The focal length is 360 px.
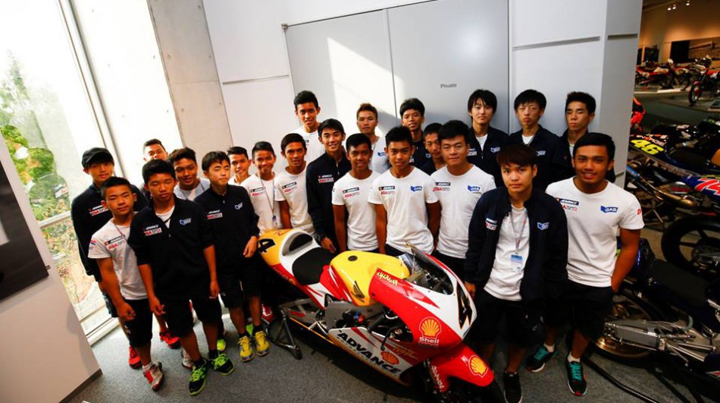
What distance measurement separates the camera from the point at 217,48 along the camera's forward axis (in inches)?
144

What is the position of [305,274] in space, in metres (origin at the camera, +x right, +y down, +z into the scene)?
(-0.34, 0.45, 2.25)

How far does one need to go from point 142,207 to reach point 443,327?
7.61ft

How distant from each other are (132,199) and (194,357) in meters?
1.13

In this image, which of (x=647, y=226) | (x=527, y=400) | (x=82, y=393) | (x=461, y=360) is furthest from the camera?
(x=647, y=226)

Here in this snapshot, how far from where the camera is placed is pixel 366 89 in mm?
3359

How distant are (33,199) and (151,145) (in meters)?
1.05

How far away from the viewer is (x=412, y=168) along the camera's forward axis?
229cm

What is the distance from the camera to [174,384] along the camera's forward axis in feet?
8.15

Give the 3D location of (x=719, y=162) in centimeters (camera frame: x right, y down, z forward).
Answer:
(335, -36, 336)

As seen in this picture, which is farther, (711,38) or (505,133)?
(711,38)

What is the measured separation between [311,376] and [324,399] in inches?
9.2

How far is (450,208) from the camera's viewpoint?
220 cm

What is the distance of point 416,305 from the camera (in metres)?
1.57

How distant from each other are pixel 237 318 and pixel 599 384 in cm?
236

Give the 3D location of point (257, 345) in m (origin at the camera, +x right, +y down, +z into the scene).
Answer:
(-0.76, 1.07, 2.67)

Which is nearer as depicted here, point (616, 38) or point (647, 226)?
point (616, 38)

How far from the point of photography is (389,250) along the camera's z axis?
94.5 inches

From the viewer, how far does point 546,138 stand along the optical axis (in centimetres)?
259

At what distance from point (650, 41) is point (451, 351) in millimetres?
24997

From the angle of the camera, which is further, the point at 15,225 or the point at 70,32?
the point at 70,32

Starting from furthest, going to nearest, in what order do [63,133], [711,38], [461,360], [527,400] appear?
1. [711,38]
2. [63,133]
3. [527,400]
4. [461,360]

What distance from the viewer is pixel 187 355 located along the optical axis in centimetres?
264
